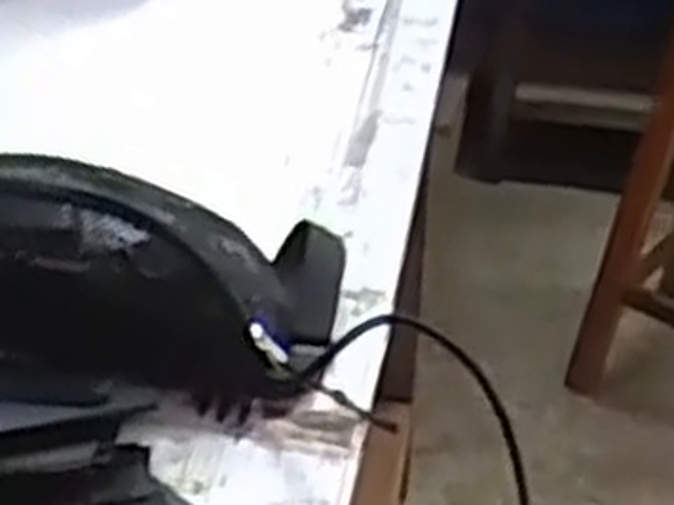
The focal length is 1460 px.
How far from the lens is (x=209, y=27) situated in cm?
117.2

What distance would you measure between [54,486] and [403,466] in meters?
1.091

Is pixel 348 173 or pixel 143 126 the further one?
pixel 143 126

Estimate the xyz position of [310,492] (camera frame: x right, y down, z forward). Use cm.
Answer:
(-1.4, 12.2, 75.0)

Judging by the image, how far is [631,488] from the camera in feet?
5.995

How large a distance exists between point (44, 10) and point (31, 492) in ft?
1.798

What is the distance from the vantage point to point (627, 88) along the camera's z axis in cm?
229.4

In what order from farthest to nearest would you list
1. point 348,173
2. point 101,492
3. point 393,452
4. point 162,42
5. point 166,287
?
point 393,452
point 162,42
point 348,173
point 166,287
point 101,492

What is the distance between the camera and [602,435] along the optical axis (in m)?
1.842

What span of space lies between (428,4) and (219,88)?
18.1cm

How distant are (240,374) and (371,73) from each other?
376 mm

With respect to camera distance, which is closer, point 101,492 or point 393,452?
point 101,492

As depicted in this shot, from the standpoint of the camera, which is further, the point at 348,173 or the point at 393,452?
the point at 393,452

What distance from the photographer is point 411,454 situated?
179.5cm

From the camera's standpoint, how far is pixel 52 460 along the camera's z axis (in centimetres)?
72.0

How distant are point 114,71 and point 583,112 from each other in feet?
4.251

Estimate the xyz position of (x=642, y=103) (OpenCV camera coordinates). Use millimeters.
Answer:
(476, -233, 2298)

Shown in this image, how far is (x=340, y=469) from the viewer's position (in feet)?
2.498

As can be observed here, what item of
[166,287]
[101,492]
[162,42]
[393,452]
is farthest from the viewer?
[393,452]

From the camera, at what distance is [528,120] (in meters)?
2.331

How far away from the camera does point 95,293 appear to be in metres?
0.816

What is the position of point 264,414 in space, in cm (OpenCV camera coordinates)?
(-3.9, 8.7, 78.8)

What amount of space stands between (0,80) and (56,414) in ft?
1.761
